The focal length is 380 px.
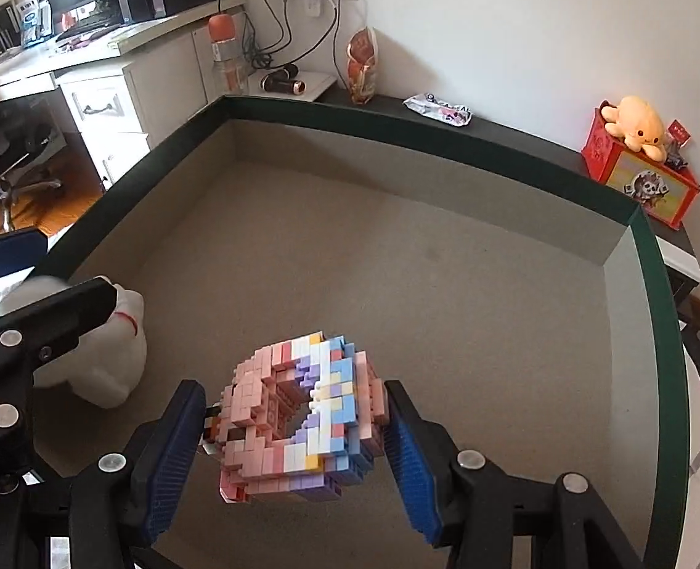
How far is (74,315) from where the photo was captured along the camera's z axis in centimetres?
9.7

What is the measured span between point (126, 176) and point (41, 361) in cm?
11.9

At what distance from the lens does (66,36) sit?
2.925 ft

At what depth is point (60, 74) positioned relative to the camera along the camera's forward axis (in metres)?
0.69

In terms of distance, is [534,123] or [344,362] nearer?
[344,362]

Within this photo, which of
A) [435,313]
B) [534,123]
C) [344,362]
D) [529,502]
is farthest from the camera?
[534,123]

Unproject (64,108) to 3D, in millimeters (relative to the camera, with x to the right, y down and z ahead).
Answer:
(-1562, -1033, 1528)

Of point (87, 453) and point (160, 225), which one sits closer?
point (87, 453)

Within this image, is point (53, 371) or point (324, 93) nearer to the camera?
point (53, 371)

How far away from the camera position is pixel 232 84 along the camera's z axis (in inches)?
36.03

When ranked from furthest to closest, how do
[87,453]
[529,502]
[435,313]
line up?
[435,313], [87,453], [529,502]

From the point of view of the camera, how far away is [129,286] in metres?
0.18

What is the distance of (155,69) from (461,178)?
868mm

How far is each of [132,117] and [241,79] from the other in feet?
1.09

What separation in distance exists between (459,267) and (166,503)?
0.18 metres

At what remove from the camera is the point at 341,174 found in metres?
0.24

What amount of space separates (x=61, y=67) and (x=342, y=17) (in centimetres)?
80.3

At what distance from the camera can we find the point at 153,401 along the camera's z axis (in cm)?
14.6

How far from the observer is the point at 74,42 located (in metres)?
0.69

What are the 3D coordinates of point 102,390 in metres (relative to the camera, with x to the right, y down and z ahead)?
(-0.100, 0.044, 0.127)

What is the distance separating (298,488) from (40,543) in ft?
0.21

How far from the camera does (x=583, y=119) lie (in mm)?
896

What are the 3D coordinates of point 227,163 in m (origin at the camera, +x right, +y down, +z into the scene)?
(-0.084, -0.086, 0.247)
